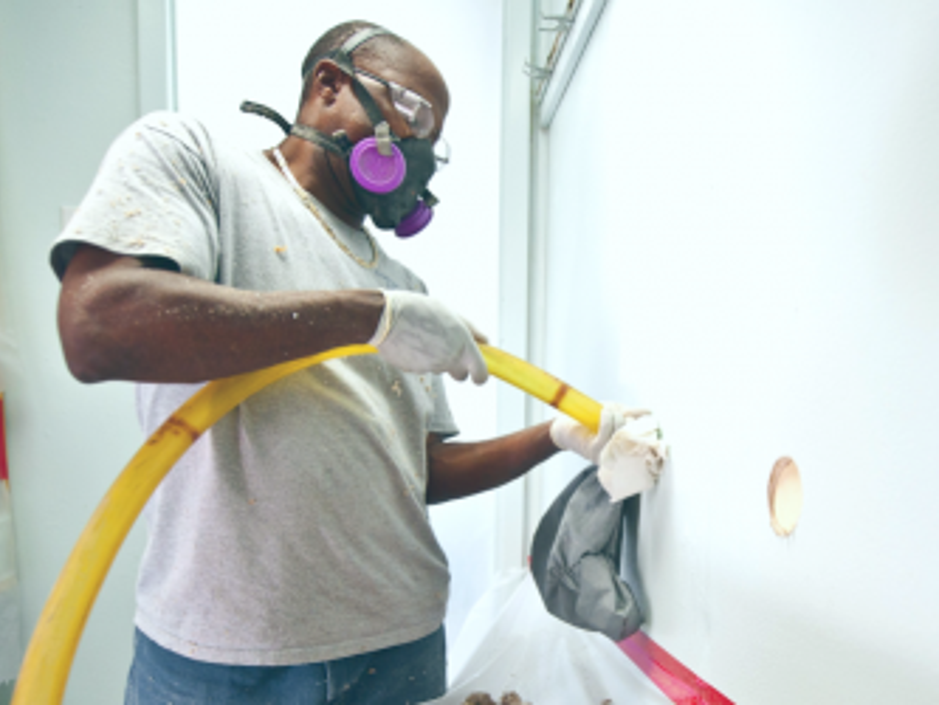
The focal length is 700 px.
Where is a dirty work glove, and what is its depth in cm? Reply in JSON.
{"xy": [427, 336], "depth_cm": 88.8}
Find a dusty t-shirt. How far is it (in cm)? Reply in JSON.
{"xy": [294, 446], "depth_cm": 95.8}
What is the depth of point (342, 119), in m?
1.139
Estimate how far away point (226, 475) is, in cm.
93.2
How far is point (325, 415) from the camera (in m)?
0.988
